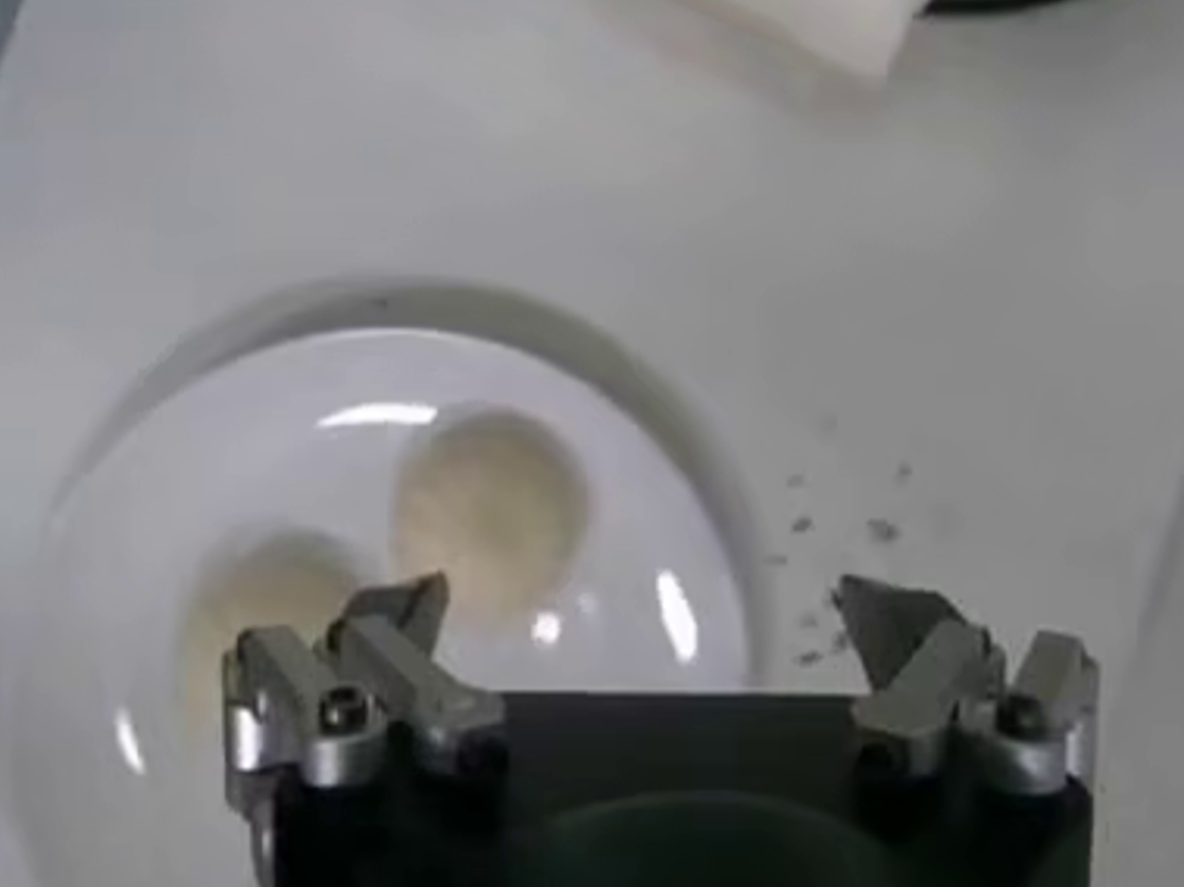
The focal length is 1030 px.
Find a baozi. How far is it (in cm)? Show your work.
Pixel: (498, 501)
Endpoints: (407, 456), (570, 566)
Apparent size = √((570 - 407)² + (566 - 456)²) = 197 px
Actual size ≈ 8.6 cm
Depth = focal length × actual size / apparent size = 1030 × 8.6 / 197 = 45.0 cm
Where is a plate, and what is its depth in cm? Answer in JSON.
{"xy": [117, 557], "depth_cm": 42.0}
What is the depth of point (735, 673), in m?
0.460
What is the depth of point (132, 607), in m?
0.424
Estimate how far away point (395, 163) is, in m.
0.445
